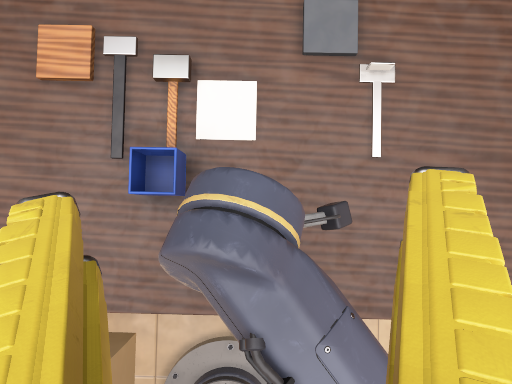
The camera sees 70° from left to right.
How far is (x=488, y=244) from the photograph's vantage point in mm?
90

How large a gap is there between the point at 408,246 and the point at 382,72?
0.579m

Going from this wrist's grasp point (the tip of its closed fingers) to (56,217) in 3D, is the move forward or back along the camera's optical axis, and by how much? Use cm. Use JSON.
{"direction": "back", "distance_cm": 2.7}

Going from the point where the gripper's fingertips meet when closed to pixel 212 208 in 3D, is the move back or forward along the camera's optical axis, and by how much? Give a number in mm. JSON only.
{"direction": "forward", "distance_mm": 79}

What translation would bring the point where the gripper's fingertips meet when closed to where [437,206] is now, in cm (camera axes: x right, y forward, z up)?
(5.8, -3.8, 0.9)

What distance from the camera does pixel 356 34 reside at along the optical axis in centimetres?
59.9

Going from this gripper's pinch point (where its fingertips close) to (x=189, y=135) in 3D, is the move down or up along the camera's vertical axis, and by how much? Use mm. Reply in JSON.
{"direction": "up", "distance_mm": 108}

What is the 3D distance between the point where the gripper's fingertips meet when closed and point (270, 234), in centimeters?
7.4

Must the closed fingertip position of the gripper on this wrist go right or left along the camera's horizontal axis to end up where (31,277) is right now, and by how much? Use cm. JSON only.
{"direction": "left", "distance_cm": 5.3}

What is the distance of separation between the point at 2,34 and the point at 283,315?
69.2 cm

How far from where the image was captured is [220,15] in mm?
617

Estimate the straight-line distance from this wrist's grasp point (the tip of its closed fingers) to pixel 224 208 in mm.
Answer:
79

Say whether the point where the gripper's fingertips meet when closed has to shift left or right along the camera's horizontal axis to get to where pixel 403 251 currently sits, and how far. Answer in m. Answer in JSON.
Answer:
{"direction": "right", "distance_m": 0.045}

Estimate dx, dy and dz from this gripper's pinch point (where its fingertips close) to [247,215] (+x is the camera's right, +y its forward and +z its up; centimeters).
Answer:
(-0.1, 7.5, -0.1)

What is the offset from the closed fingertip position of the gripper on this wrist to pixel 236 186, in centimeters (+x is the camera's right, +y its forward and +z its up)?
(-0.8, 8.0, 1.7)

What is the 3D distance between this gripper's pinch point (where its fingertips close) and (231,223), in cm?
6.7

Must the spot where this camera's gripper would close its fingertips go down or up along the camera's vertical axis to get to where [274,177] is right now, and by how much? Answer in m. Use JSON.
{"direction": "up", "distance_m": 0.038}

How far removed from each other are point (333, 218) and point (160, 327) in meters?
1.351

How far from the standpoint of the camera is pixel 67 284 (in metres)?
0.091

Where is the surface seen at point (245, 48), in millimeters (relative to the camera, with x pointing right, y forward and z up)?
(-18, 615, 242)
